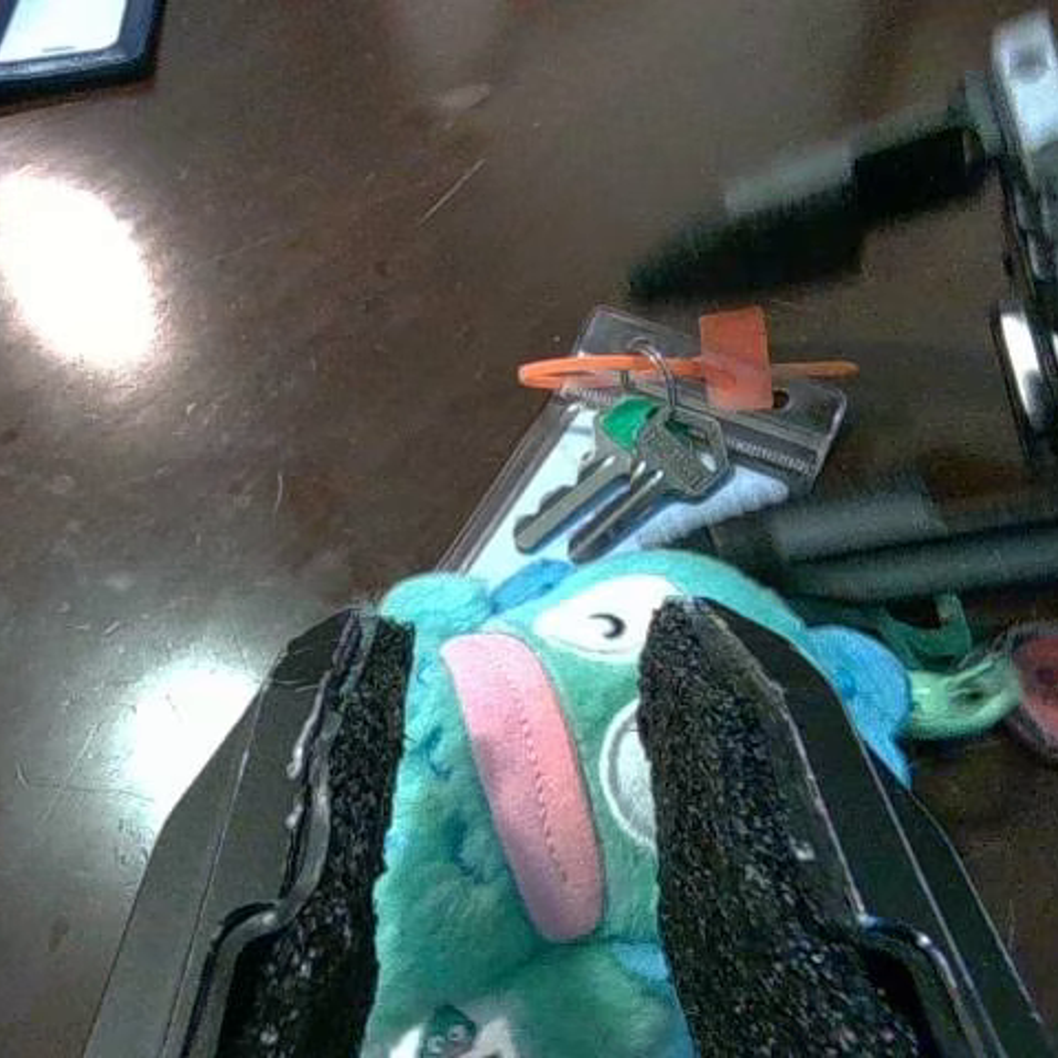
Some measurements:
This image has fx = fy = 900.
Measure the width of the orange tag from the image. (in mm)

around 14 mm

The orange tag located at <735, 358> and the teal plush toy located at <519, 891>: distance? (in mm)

around 136 mm

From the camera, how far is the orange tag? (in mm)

around 205 mm

